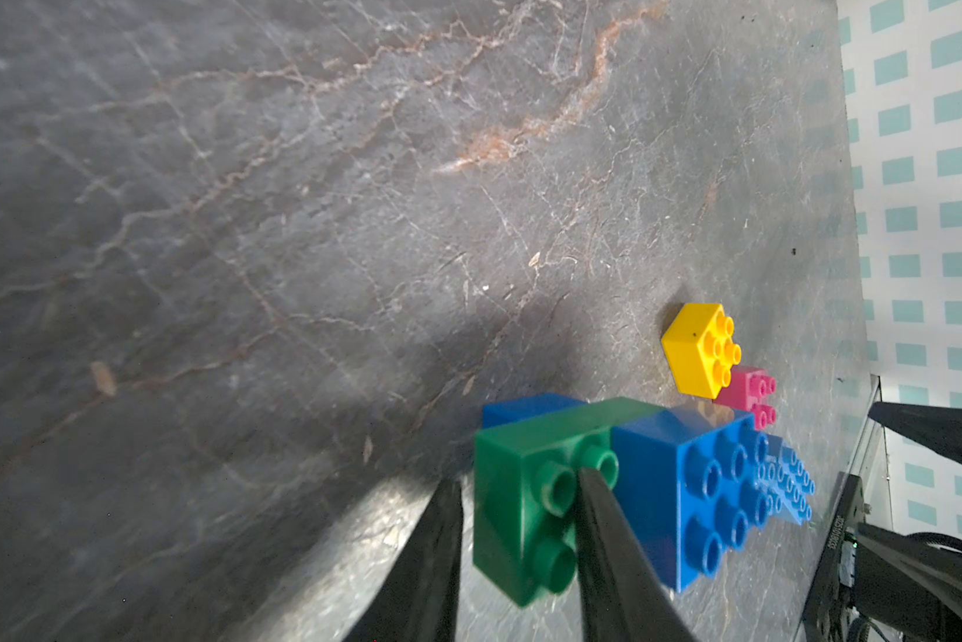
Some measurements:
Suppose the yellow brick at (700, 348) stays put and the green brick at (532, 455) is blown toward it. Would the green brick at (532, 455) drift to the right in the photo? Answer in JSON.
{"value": "yes"}
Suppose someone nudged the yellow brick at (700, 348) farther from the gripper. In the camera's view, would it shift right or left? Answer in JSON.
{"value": "right"}
